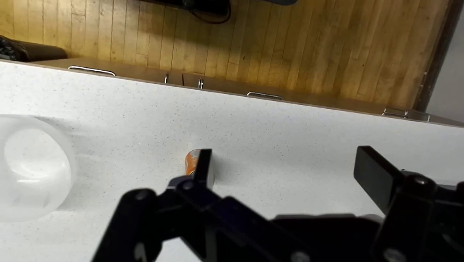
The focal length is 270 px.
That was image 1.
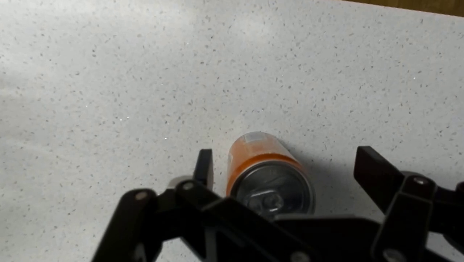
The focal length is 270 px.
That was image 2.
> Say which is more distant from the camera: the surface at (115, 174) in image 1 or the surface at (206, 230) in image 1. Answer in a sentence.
Between the surface at (115, 174) in image 1 and the surface at (206, 230) in image 1, the more distant from the lens is the surface at (115, 174) in image 1.
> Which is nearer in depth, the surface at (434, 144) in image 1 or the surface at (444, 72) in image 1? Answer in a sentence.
Between the surface at (444, 72) in image 1 and the surface at (434, 144) in image 1, the nearer to the camera turns out to be the surface at (434, 144) in image 1.
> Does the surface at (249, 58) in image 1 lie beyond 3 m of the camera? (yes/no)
no
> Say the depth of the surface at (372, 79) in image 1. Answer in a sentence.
From the lens, the surface at (372, 79) in image 1 is about 1.62 m away.
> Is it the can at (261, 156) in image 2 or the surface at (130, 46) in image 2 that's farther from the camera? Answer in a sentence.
Of the pair the can at (261, 156) in image 2 and the surface at (130, 46) in image 2, the one farther out is the surface at (130, 46) in image 2.
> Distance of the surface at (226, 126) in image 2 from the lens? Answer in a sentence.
The scene depth at the surface at (226, 126) in image 2 is 0.26 m.
